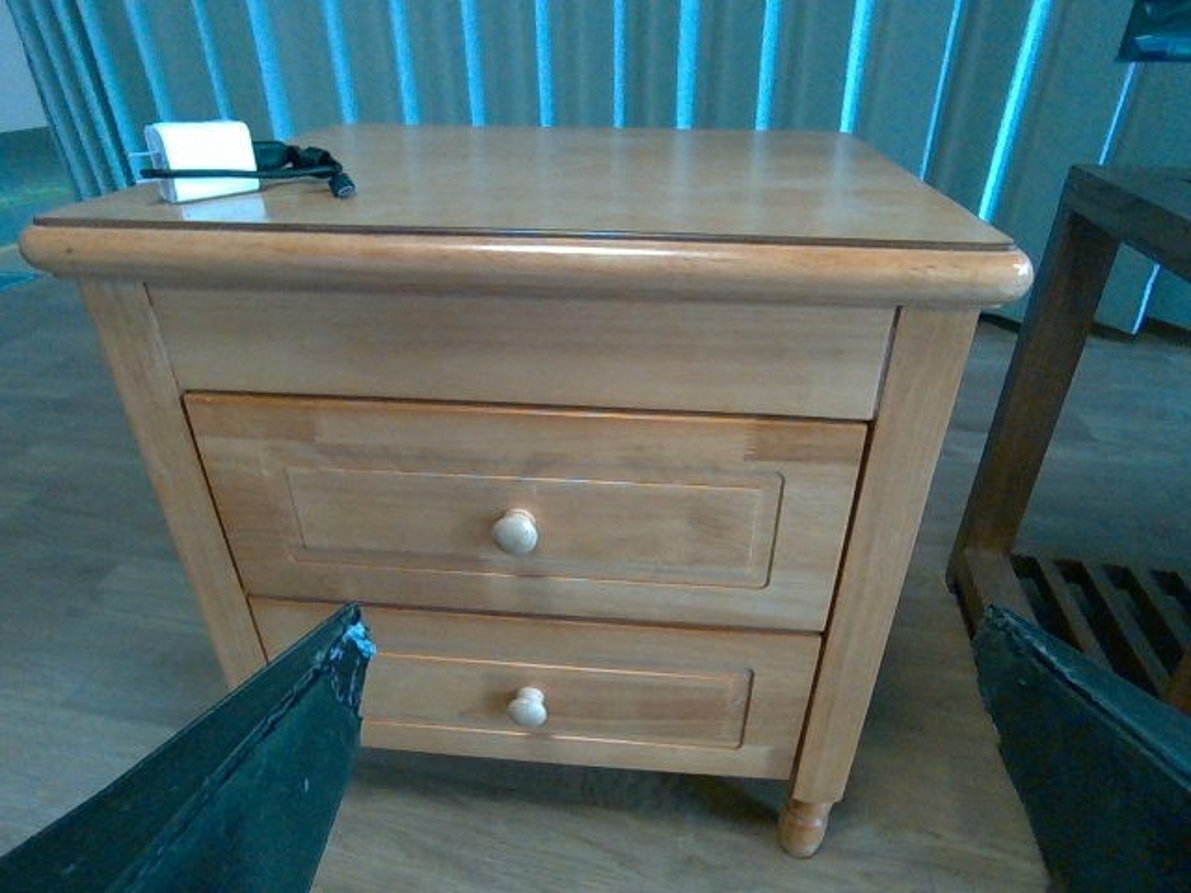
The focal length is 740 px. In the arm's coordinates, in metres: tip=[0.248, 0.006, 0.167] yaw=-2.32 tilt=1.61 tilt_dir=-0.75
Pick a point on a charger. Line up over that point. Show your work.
Charger: pixel (201, 155)
Spot straight below the gripper: below the picture
Offset right in the picture ≈ -0.214 m
Offset up in the picture ≈ 0.333 m
Picture right, in the arm's axes = (cos(yaw), sin(yaw)) = (cos(-2.32), sin(-2.32)) = (-0.681, -0.732)
Picture up, in the arm's axes = (-sin(yaw), cos(yaw)) = (0.732, -0.681)
Move = offset right × picture right + offset up × picture up = -0.214 × (-0.681, -0.732) + 0.333 × (0.732, -0.681) = (0.389, -0.070) m
New position = tip + move = (0.248, 0.006) + (0.389, -0.070) = (0.637, -0.064) m
Length of the move = √(0.389² + (-0.070)²) = 0.395 m
Lined up already (within 0.02 m)? 0.395 ≥ 0.02, so no
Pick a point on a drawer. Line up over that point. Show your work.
Drawer: pixel (520, 503)
Spot straight below the gripper: below the picture
Offset right in the picture ≈ -0.055 m
Offset up in the picture ≈ 0.281 m
Picture right, in the arm's axes = (cos(yaw), sin(yaw)) = (cos(-2.32), sin(-2.32)) = (-0.681, -0.732)
Picture up, in the arm's axes = (-sin(yaw), cos(yaw)) = (0.732, -0.681)
Move = offset right × picture right + offset up × picture up = -0.055 × (-0.681, -0.732) + 0.281 × (0.732, -0.681) = (0.243, -0.151) m
New position = tip + move = (0.248, 0.006) + (0.243, -0.151) = (0.491, -0.145) m
Length of the move = √(0.243² + (-0.151)²) = 0.286 m
Lined up already (within 0.02 m)? 0.286 ≥ 0.02, so no
